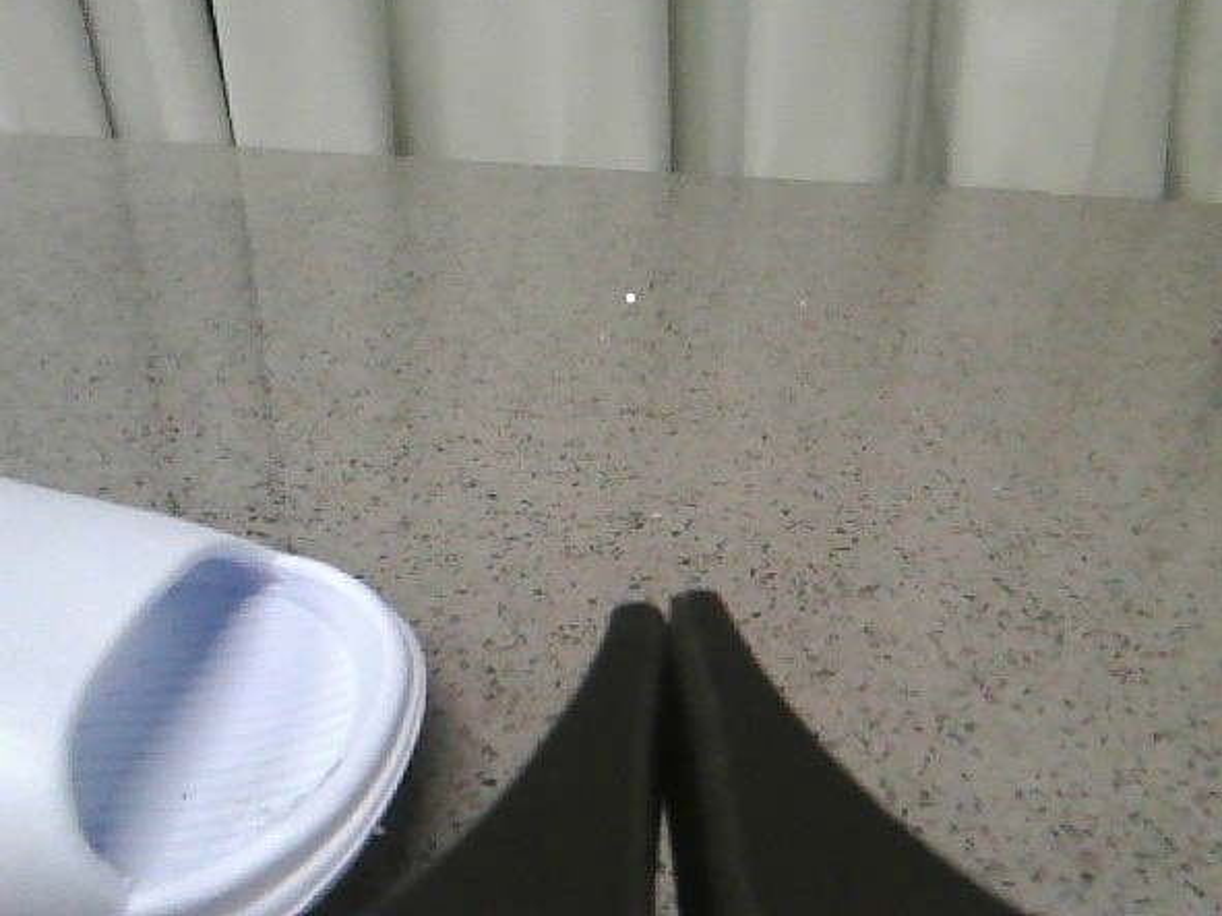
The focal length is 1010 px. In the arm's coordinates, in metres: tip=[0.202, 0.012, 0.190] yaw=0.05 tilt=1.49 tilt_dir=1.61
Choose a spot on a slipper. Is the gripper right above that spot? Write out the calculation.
Slipper: pixel (214, 693)
Going straight down, the gripper lands: below the picture
Error right in the picture: about -0.084 m
Error up in the picture: about 0.057 m
Picture right, in the arm's axes = (cos(yaw), sin(yaw)) = (cos(0.05), sin(0.05)) = (0.999, 0.050)
Picture up, in the arm's axes = (-sin(yaw), cos(yaw)) = (-0.050, 0.999)
Move = error right * picture right + error up * picture up = -0.084 * (0.999, 0.050) + 0.057 * (-0.050, 0.999) = (-0.087, 0.053) m
Target = tip + move = (0.202, 0.012) + (-0.087, 0.053) = (0.115, 0.065) m
Distance to move = sqrt((-0.087)^2 + 0.053^2) = 0.102 m
Lined up (within 0.02 m)? 0.102 >= 0.02, so no
